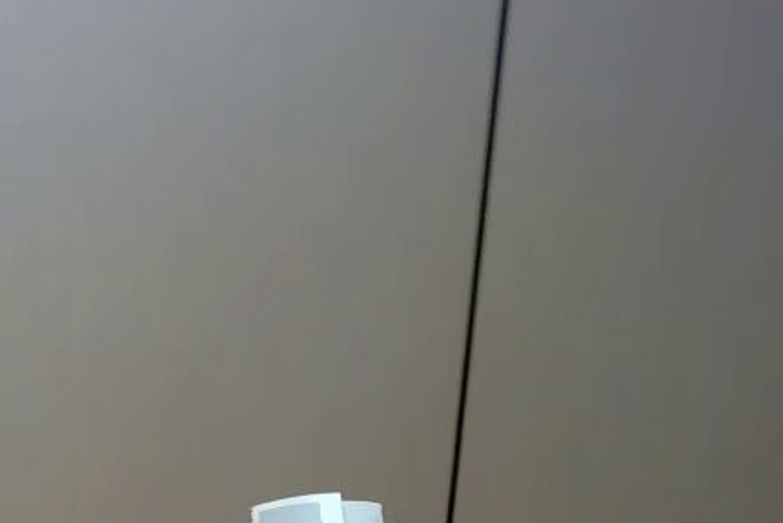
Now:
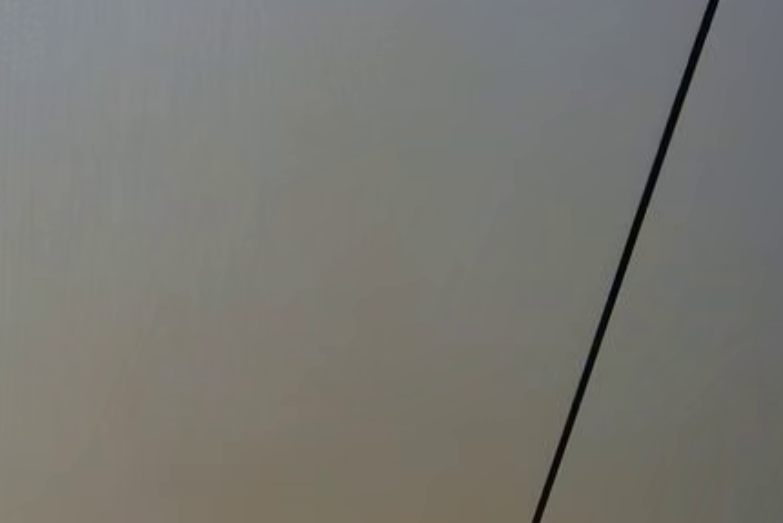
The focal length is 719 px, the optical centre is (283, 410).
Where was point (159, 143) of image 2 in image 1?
[75, 409]
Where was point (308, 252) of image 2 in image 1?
[195, 472]
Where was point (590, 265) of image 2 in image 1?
[425, 457]
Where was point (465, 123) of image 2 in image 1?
[300, 368]
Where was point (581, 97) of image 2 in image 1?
[387, 339]
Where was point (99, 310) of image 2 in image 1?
out of view
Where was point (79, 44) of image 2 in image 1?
[13, 353]
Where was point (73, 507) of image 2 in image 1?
out of view
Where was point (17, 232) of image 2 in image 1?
out of view
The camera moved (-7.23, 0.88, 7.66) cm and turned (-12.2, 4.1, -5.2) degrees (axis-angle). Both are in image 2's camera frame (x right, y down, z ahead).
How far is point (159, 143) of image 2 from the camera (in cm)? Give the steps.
Match in image 1: (75, 409)
Lens distortion: small
Corrected for the turn = (75, 409) rotated by (12.2, -4.1, 5.2) degrees = (20, 229)
Disparity in x = 20 − 159 = -139 px
Pixels from centre = 20 − 283 = -263 px
Depth = (focal length × move right − pixels from centre × move ahead) ÷ disparity = (719 × (-7.23) − (-263) × 7.66) ÷ (-139) = (-5198.37 − (-2014.58)) ÷ (-139) = -3183.79 ÷ (-139) = 22.9 cm
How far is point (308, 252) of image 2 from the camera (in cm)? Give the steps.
Match in image 1: (195, 472)
Lens distortion: small
Corrected for the turn = (195, 472) rotated by (12.2, -4.1, 5.2) degrees = (143, 307)
Disparity in x = 143 − 308 = -165 px
Pixels from centre = 143 − 283 = -140 px
Depth = (focal length × move right − pixels from centre × move ahead) ÷ disparity = (719 × (-7.23) − (-140) × 7.66) ÷ (-165) = (-5198.37 − (-1072.4)) ÷ (-165) = -4125.97 ÷ (-165) = 25.0 cm
